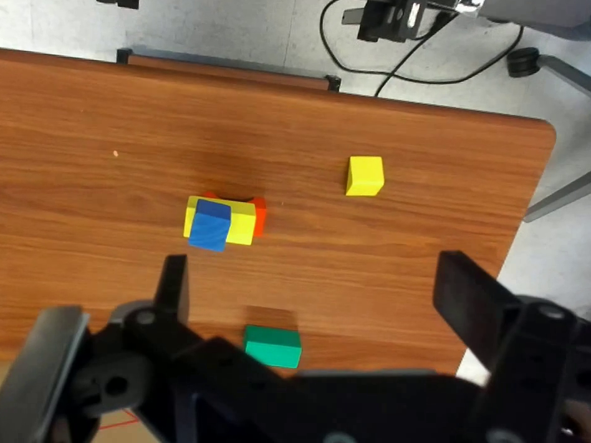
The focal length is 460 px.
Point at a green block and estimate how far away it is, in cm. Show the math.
Position in the image: (271, 344)
Edge pixels: (244, 343), (301, 350)
Span in pixels = √((301 − 244)² + (350 − 343)²) = 57 px
Real span ≈ 6.3 cm
Depth = focal length × real span ÷ span in pixels = 460 × 6.3 ÷ 57 = 50.8 cm
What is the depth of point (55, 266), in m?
0.488
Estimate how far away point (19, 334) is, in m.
0.525
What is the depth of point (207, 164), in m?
0.437
